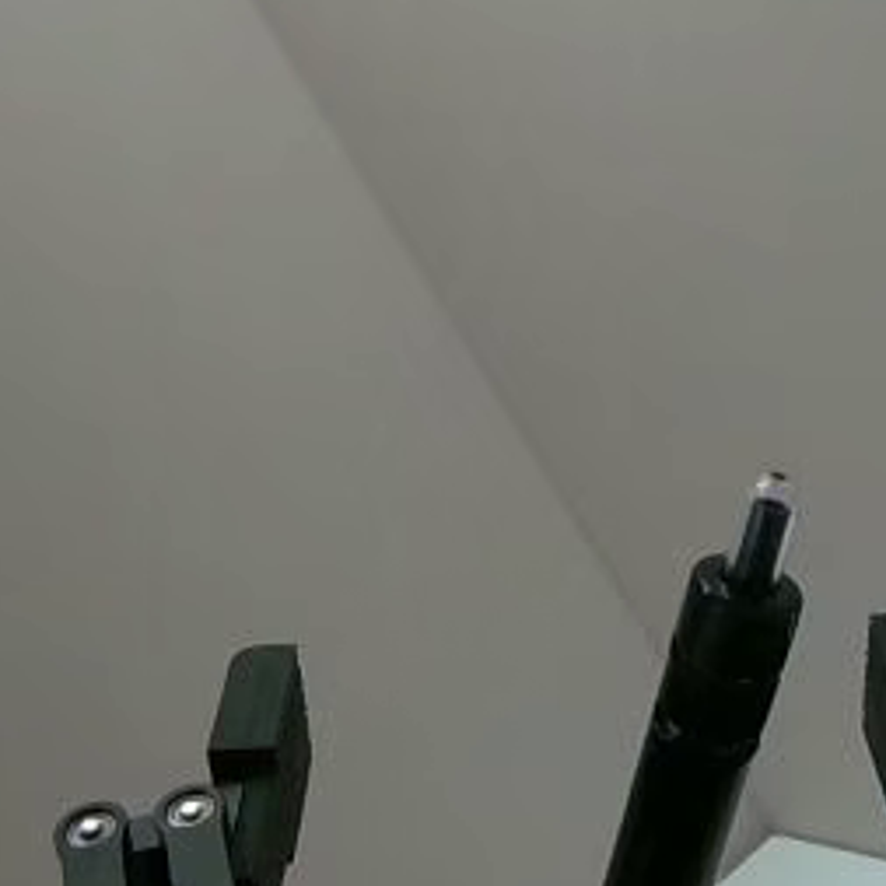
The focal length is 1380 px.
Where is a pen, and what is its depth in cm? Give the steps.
Position in the image: (709, 737)
Edge pixels: (655, 705), (763, 735)
Apparent span = √((763 - 655)² + (735 - 705)²) = 112 px
Actual span ≈ 1.2 cm
Depth = focal length × actual span / apparent span = 1380 × 1.2 / 112 = 14.8 cm
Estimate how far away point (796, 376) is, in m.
0.57
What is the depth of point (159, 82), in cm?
72.3
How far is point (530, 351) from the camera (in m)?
0.74
